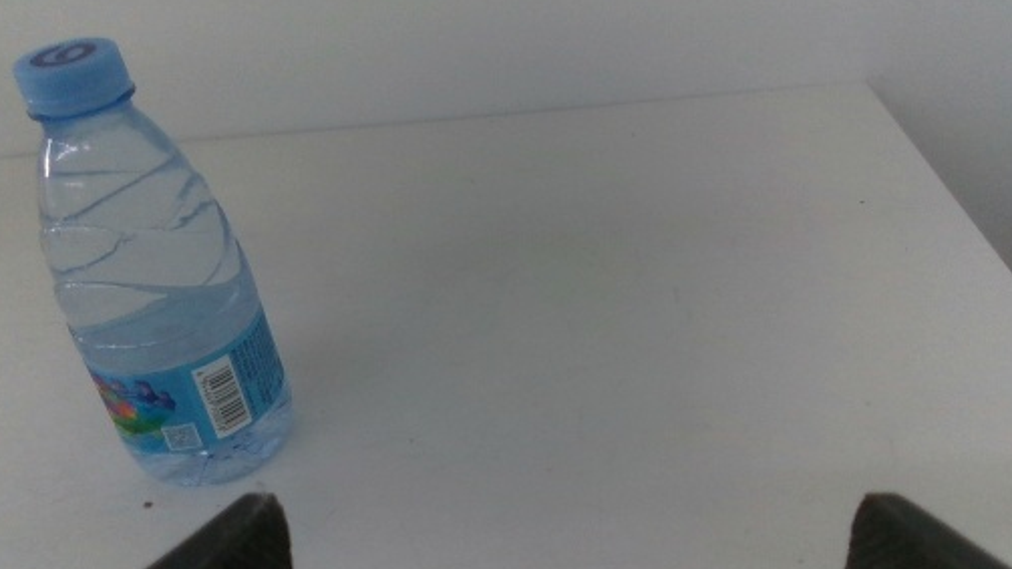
**Question:** How far does the bottle at (153, 282) extend at its longest?
**Answer:** 16.5 cm

**Question:** the bottle at (153, 282), width
**Answer:** 6.0 cm

**Question:** What's the distance from my viewpoint to the bottle at (153, 282)?
**Answer:** 30.5 cm

